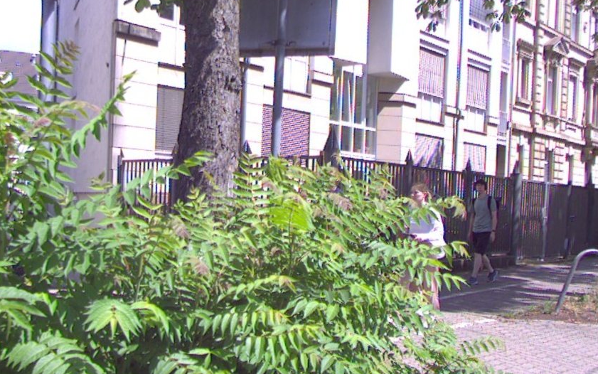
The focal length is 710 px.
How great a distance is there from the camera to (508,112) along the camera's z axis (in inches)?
1251

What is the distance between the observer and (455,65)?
90.6 feet

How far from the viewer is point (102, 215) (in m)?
2.89

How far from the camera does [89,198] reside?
8.93ft

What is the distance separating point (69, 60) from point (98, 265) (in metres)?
0.85

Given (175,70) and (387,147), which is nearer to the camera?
(175,70)

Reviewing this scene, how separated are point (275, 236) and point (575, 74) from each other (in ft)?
125

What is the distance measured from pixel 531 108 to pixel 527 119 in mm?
818

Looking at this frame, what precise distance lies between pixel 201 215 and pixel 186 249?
76 cm

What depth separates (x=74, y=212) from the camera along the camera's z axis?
9.86 feet

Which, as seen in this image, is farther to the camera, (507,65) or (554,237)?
(507,65)

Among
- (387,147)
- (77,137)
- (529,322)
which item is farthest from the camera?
(387,147)

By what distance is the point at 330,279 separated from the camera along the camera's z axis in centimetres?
439

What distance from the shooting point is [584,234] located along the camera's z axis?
21.2m

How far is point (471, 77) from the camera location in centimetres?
2837

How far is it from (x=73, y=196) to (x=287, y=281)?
1289 mm

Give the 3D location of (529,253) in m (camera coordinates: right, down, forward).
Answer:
(5.40, 1.55, 17.88)

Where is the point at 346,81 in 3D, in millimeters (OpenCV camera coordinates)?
(1614, -3674, 26323)

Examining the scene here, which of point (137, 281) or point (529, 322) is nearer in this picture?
point (137, 281)

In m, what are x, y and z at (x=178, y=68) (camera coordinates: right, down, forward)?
(-2.87, -2.69, 16.61)

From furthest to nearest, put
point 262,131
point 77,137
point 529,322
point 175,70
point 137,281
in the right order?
point 262,131 → point 175,70 → point 529,322 → point 137,281 → point 77,137

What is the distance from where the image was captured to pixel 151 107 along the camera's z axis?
1595 cm

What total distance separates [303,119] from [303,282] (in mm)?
17230
